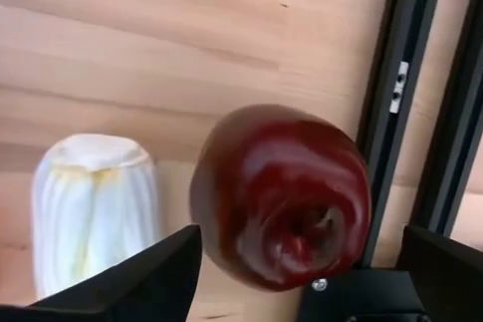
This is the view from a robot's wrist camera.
To line the hand up with the dark red apple at (x=281, y=195), how far left or right, and how far up or down (inches)? Shift it 0.4 in left and 0.5 in up.
How far must the jaws travel forward to reach the level of the dark red apple at (x=281, y=195) (inches)? 0.3 in ahead.
